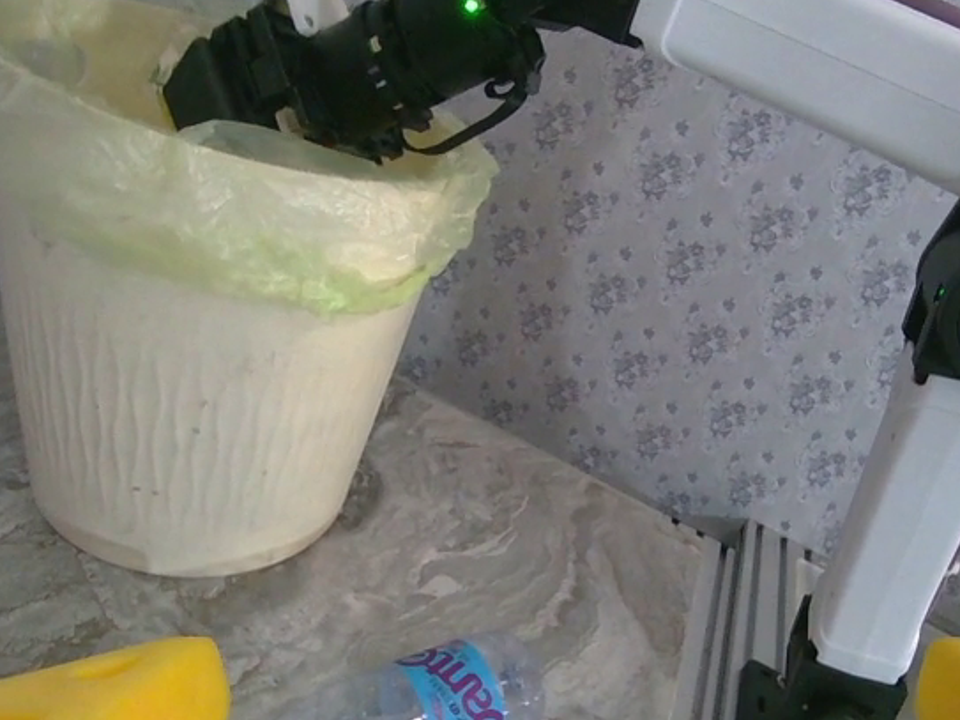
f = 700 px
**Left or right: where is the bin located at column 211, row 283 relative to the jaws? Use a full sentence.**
From the hand's current position, the bin is to the left.

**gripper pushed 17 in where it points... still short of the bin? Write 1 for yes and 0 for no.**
0

